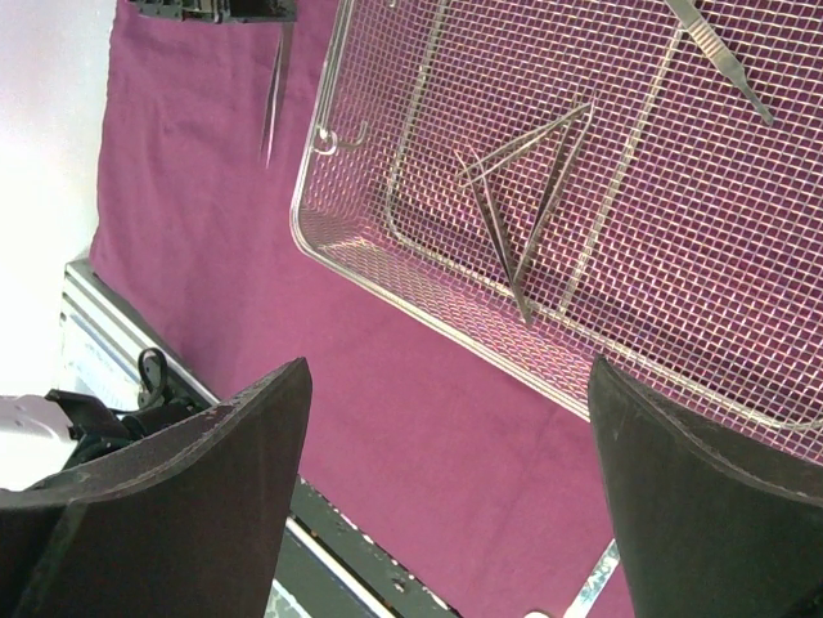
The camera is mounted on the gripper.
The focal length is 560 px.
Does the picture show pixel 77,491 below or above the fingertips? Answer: Pixel 77,491 appears below the fingertips in the picture.
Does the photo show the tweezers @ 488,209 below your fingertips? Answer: No.
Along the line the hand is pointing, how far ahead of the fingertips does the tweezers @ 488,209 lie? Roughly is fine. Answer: About 197 millimeters, forward only.
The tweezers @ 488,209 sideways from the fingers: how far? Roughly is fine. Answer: From here, 25 millimeters right.
